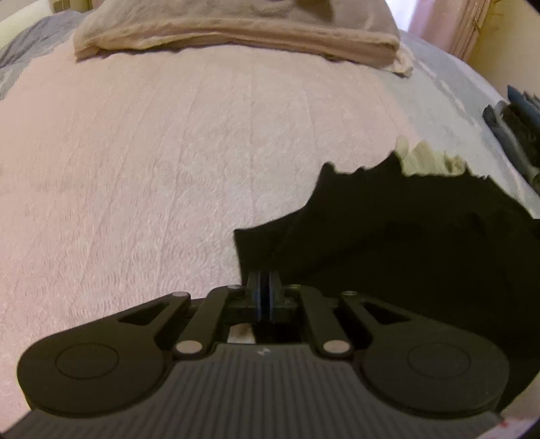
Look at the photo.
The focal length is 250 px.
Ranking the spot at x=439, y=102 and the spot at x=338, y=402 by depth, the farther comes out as the spot at x=439, y=102.
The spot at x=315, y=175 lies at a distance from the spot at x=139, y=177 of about 0.165 m.
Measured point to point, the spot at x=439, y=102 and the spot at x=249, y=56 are 0.393 m apart.
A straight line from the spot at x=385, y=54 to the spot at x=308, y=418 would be 0.571 m long.
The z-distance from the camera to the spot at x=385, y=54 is 0.393 m.
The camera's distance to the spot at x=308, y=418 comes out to 0.038 m.
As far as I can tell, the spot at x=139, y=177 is 0.209 m from the camera.
